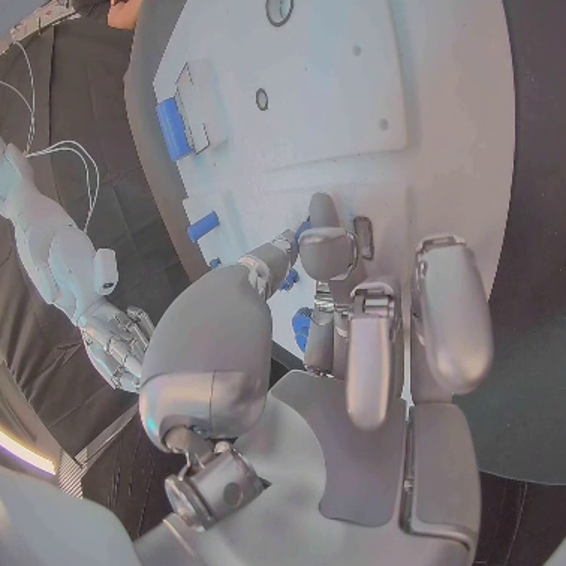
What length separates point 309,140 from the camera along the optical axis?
10.5 cm

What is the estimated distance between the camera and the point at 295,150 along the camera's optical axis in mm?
115

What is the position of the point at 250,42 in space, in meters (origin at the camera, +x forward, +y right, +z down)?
(0.095, -0.025, -0.126)

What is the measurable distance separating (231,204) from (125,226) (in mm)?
945

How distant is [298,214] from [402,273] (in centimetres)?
8.0

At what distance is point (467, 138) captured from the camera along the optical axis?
0.05 metres

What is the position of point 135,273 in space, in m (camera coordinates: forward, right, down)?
(0.910, -0.779, -0.025)

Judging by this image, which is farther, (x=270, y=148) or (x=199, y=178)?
(x=199, y=178)

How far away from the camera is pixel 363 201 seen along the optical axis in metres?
0.10

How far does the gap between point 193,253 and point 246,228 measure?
0.31 m

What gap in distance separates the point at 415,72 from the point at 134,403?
151.8cm

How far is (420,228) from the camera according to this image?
0.295 feet

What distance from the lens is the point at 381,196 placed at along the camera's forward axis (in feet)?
0.31

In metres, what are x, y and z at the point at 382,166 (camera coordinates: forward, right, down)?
(0.089, 0.052, -0.048)

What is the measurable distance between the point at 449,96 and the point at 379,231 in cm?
6.7

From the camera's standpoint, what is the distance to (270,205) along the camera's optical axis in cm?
16.7

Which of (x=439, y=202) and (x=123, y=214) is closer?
(x=439, y=202)

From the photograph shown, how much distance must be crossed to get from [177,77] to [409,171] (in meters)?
0.27

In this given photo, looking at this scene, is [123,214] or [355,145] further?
[123,214]

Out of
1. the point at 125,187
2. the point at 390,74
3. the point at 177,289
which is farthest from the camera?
the point at 177,289

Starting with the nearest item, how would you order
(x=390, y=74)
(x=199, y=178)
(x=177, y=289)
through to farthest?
(x=390, y=74) → (x=199, y=178) → (x=177, y=289)

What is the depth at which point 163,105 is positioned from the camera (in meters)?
0.17

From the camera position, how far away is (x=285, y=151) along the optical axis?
0.12 metres
